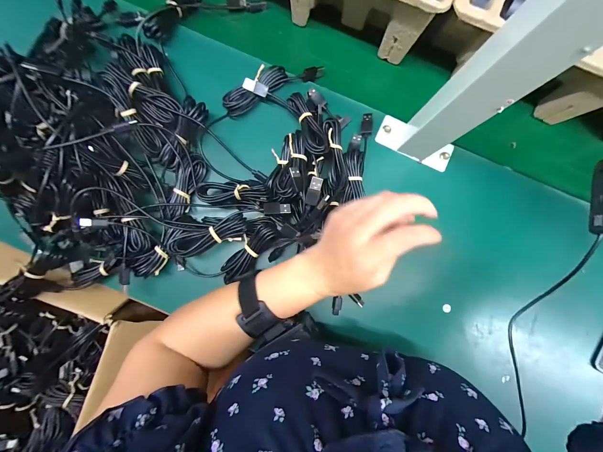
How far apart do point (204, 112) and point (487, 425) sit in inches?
15.91

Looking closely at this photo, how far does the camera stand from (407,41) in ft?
1.074

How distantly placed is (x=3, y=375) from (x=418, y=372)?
2.037 ft

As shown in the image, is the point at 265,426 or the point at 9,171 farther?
the point at 9,171

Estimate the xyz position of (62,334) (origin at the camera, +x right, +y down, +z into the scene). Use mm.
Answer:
(-388, 176, 441)

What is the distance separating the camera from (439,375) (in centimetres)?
23.9

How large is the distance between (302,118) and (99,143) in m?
0.219

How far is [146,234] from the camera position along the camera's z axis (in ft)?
1.026

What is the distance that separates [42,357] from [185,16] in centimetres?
56.6

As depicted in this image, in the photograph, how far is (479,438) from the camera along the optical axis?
0.619ft

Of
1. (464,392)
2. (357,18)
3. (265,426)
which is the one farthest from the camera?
(357,18)

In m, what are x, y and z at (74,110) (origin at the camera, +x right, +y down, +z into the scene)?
(-0.240, -0.121, 0.287)

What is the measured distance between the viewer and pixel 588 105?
32.3 centimetres

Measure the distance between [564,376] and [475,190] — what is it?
254 mm

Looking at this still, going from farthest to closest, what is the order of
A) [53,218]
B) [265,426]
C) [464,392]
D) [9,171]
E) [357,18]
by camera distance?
[357,18]
[9,171]
[53,218]
[464,392]
[265,426]

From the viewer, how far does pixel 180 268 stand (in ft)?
1.096

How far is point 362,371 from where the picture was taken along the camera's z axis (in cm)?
23.5

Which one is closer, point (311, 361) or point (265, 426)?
point (265, 426)

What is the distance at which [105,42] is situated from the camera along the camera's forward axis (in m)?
0.319

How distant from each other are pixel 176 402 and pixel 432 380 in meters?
0.207

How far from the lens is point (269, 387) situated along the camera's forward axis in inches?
7.99

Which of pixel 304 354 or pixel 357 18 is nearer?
pixel 304 354

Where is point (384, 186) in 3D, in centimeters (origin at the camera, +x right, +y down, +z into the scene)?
(11.6, -5.4, 37.9)
